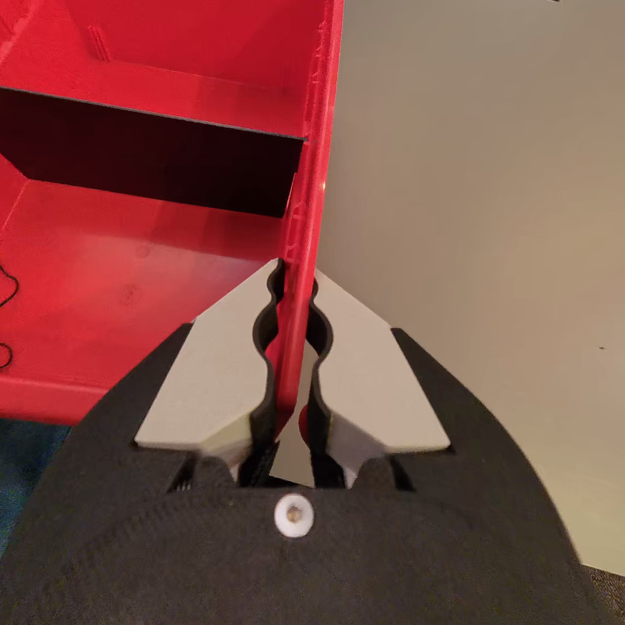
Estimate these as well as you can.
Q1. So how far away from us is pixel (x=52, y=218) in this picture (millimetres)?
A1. About 200 mm.

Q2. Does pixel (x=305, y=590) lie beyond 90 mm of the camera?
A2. No.

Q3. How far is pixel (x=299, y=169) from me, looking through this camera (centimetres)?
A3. It's roughly 18.0 cm from the lens.

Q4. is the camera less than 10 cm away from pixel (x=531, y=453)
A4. No.

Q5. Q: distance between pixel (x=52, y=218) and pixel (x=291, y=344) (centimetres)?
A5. Around 20.5 cm.

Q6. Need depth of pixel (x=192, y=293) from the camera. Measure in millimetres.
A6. Its depth is about 201 mm.

